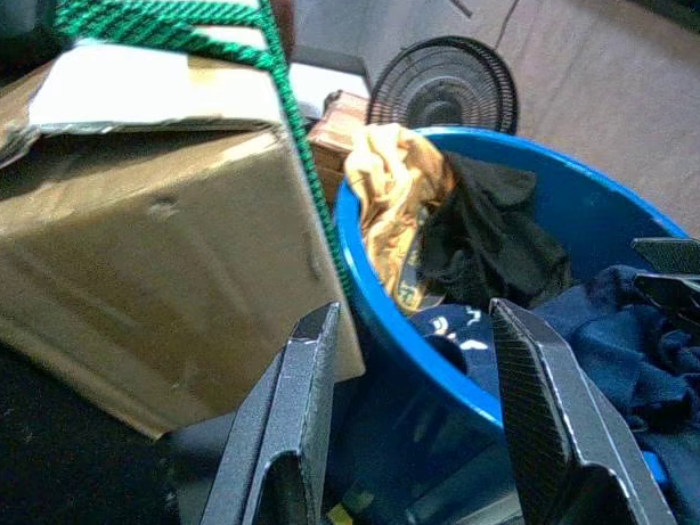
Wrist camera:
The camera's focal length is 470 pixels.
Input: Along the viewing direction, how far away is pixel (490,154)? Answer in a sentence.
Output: Pixel (490,154) lies at roughly 0.436 metres from the camera.
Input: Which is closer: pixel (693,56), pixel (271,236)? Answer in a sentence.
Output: The nearer to the camera, of pixel (693,56) and pixel (271,236), is pixel (271,236).
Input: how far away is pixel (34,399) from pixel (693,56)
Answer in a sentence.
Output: The Euclidean distance from pixel (693,56) to pixel (34,399) measures 0.811 metres.
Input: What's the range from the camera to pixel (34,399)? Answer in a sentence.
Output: Pixel (34,399) is at a depth of 0.177 metres.
